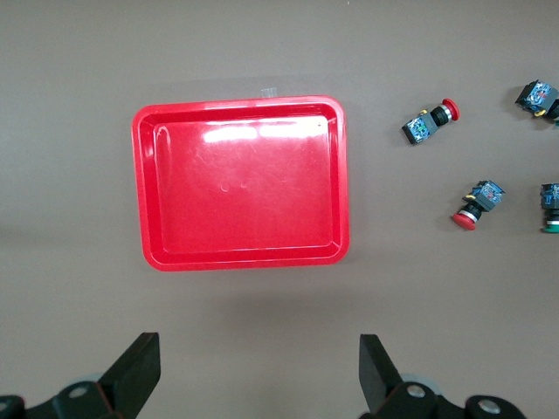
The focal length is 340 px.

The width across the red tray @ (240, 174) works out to 33.2 cm.
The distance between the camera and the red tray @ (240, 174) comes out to 55.2 cm.
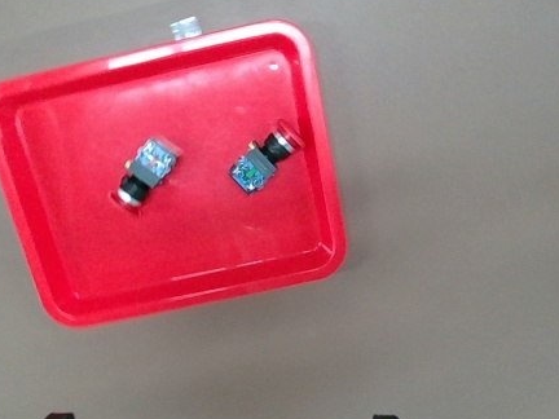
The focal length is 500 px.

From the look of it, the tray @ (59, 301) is 54.3 cm from the camera.
